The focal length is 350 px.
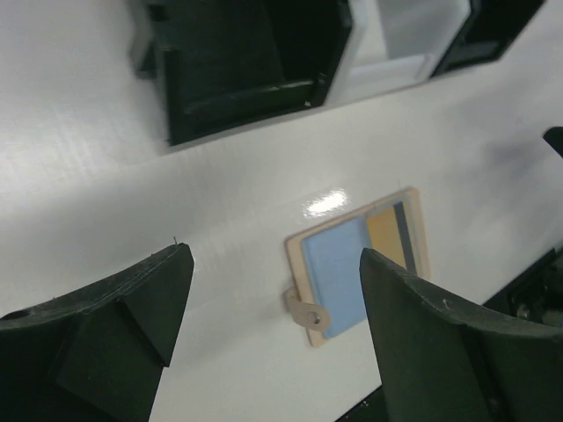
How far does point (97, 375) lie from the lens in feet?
0.25

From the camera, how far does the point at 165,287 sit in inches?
4.69

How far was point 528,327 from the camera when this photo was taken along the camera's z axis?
0.213 ft

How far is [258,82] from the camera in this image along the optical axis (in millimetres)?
257

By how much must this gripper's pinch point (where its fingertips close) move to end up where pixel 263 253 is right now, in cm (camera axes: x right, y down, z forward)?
(-1.3, 1.5, 12.5)

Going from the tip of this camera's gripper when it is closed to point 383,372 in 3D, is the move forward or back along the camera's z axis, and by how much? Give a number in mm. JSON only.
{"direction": "back", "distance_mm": 35}

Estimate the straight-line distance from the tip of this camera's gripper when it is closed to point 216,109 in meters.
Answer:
0.10

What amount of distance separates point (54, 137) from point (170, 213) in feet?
0.27

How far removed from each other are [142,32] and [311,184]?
168 millimetres

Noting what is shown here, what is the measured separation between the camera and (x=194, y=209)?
9.65 inches

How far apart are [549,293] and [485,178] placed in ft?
0.72

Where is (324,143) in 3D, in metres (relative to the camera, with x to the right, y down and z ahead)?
(0.033, -0.060, 0.295)

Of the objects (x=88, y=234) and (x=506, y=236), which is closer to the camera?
(x=88, y=234)

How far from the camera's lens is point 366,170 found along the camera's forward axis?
0.32 m

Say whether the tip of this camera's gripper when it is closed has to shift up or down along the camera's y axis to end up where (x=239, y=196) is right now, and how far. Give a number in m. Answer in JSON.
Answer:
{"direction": "up", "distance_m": 0.030}

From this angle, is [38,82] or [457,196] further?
[457,196]

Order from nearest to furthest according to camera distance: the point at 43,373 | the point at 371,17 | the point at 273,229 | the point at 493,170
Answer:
the point at 43,373 → the point at 273,229 → the point at 371,17 → the point at 493,170

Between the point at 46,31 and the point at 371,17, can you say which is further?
the point at 371,17

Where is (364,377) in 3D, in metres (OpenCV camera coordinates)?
(0.079, 0.163, 0.341)

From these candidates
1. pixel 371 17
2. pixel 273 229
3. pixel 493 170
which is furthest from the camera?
pixel 493 170

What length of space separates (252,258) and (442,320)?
20.7cm

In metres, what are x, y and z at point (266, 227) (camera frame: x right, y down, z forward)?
(-0.015, 0.010, 0.274)

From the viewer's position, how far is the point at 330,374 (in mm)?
318

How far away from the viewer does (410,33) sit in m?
0.30

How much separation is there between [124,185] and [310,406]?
0.815 ft

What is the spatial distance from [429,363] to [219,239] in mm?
197

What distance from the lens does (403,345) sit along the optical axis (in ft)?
0.31
